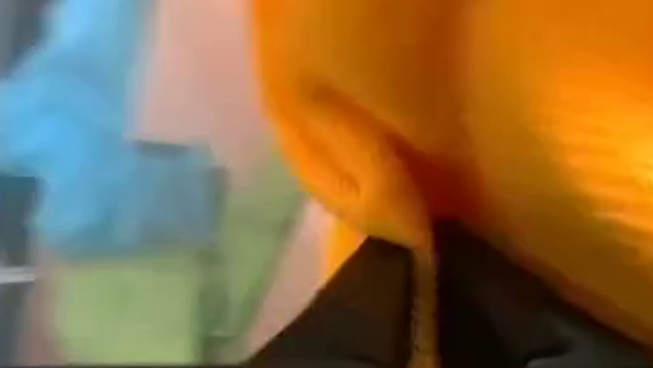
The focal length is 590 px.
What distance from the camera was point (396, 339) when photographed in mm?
69

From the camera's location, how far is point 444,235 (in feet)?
0.311

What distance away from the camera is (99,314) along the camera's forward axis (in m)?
0.361

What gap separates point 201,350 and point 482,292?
9.86 inches

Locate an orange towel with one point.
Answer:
[630, 86]

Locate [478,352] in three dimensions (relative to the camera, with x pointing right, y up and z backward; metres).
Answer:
(0.019, -0.021, -0.074)

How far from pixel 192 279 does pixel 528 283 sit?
251mm

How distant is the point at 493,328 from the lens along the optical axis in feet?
0.222

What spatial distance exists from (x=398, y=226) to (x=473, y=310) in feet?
0.063

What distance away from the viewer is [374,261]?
85mm

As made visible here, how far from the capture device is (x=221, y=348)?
0.961ft

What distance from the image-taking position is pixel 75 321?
0.379m

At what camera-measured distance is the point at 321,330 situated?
66 millimetres

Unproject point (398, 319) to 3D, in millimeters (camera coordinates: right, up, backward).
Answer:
(9, -17, -73)

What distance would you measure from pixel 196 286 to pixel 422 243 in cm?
23.3
